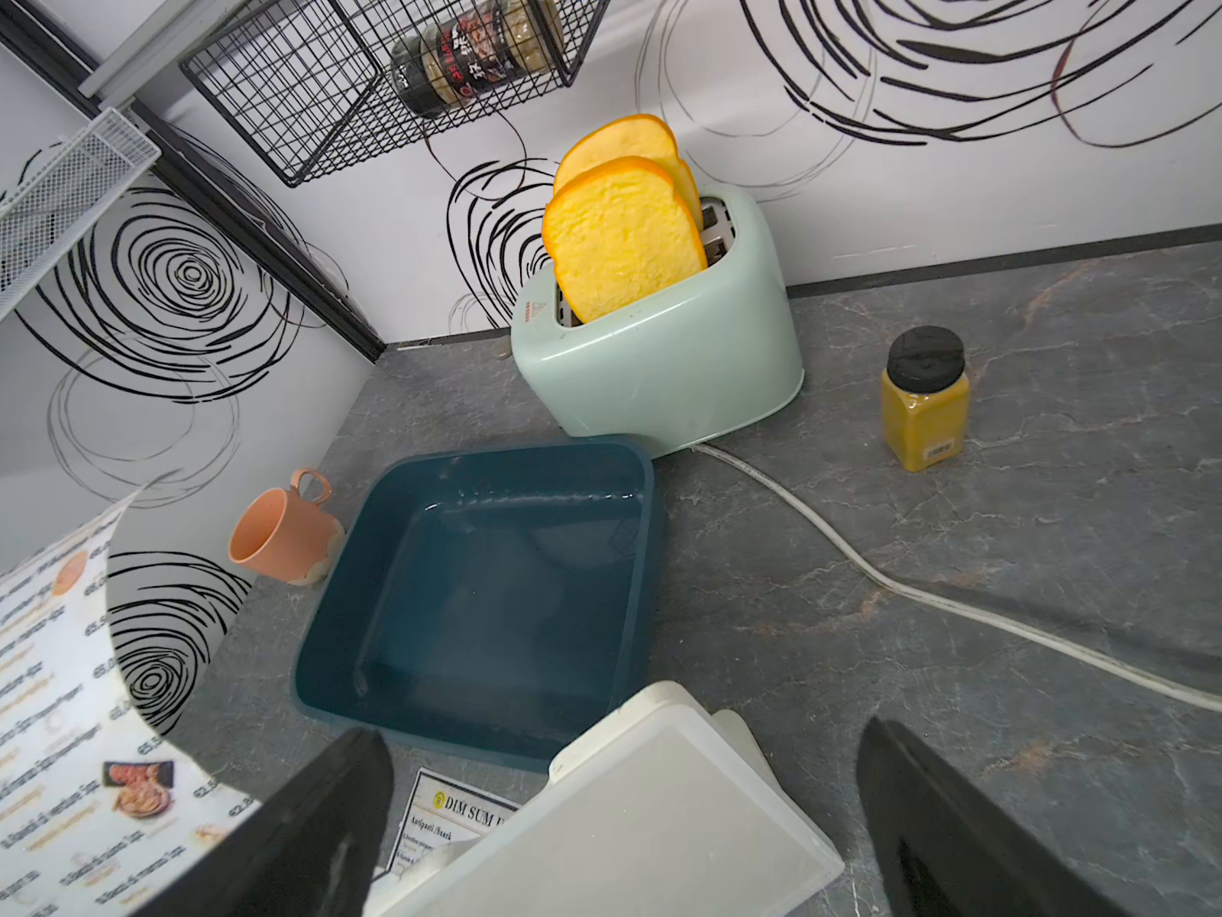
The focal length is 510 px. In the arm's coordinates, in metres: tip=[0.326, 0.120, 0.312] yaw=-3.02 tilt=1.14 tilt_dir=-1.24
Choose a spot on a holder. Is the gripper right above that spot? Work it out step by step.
Holder: pixel (641, 817)
Spot straight below the gripper: (804, 820)
Error right in the image ~ -0.055 m
Error up in the image ~ -0.001 m
Image right, in the arm's axes = (cos(yaw), sin(yaw)) = (cos(-3.02), sin(-3.02)) = (-0.993, -0.121)
Image up, in the arm's axes = (-sin(yaw), cos(yaw)) = (0.121, -0.993)
Move = error right * image right + error up * image up = -0.055 * (-0.993, -0.121) + (-0.001) * (0.121, -0.993) = (0.054, 0.008) m
Target = tip + move = (0.326, 0.120) + (0.054, 0.008) = (0.380, 0.128) m
Length of the move = sqrt(0.054**2 + 0.008**2) = 0.055 m
Lined up (within 0.02 m)? 0.055 >= 0.02, so no
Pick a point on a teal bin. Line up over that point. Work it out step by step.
Teal bin: pixel (641, 554)
Spot straight below the gripper: (804, 820)
Error right in the image ~ -0.089 m
Error up in the image ~ 0.158 m
Image right, in the arm's axes = (cos(yaw), sin(yaw)) = (cos(-3.02), sin(-3.02)) = (-0.993, -0.121)
Image up, in the arm's axes = (-sin(yaw), cos(yaw)) = (0.121, -0.993)
Move = error right * image right + error up * image up = -0.089 * (-0.993, -0.121) + 0.158 * (0.121, -0.993) = (0.107, -0.146) m
Target = tip + move = (0.326, 0.120) + (0.107, -0.146) = (0.433, -0.026) m
Length of the move = sqrt(0.107**2 + (-0.146)**2) = 0.181 m
Lined up before moving (within 0.02 m)? 0.181 >= 0.02, so no
